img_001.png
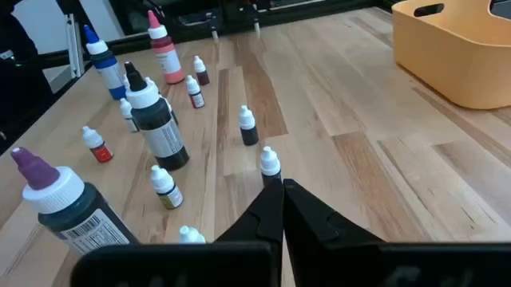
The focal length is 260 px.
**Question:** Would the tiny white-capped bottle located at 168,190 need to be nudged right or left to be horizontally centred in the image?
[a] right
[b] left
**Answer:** a

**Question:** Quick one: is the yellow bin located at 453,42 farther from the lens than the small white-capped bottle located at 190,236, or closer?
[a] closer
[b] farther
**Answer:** b

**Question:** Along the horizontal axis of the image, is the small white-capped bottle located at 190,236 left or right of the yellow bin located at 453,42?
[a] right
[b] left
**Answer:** b

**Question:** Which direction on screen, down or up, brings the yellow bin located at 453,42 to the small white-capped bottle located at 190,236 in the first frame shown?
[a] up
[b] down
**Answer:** b

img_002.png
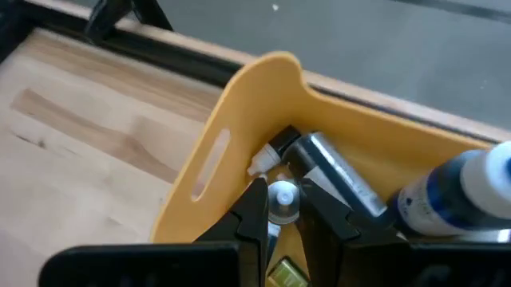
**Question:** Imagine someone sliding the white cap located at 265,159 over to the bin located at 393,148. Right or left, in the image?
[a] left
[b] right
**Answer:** b

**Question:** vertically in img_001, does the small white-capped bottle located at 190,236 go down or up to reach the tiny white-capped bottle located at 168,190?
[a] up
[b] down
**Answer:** a

